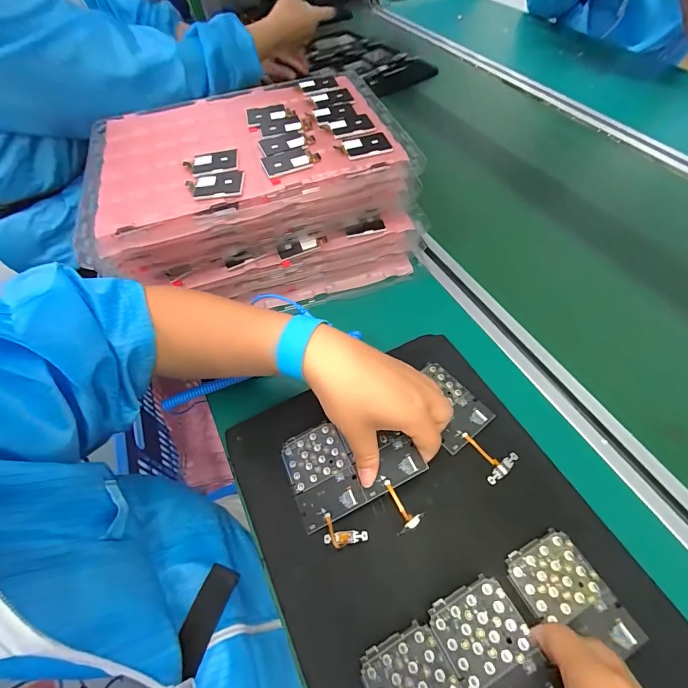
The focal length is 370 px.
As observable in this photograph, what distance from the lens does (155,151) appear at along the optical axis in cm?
42.8

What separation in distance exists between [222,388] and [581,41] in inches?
52.37

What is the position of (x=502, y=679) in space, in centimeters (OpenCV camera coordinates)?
(9.8, 20.8, 23.0)

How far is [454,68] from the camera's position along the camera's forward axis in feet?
2.75

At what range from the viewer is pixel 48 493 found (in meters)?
0.22

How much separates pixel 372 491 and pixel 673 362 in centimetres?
39.2

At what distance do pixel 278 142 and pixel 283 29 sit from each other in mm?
456

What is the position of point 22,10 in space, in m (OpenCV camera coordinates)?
(-0.399, -0.415, 0.462)

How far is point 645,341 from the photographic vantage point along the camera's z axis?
43.3 cm

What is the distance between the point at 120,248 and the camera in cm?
35.4

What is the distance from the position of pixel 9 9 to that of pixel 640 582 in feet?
2.86

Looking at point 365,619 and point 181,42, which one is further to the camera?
point 181,42

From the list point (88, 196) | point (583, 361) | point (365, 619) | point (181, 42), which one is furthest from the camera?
point (181, 42)

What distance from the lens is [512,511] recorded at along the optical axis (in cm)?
29.8

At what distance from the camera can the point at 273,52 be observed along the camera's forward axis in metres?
0.75

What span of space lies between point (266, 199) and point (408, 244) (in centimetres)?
18.3

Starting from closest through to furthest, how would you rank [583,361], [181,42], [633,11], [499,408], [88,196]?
[499,408], [88,196], [583,361], [181,42], [633,11]

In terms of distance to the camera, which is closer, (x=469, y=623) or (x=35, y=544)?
(x=35, y=544)

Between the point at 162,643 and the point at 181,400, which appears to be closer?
the point at 162,643

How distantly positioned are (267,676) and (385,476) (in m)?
0.20

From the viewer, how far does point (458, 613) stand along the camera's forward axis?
25.0 cm

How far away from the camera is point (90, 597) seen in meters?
0.22

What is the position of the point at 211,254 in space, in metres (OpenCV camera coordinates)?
(-0.142, -0.096, 0.397)
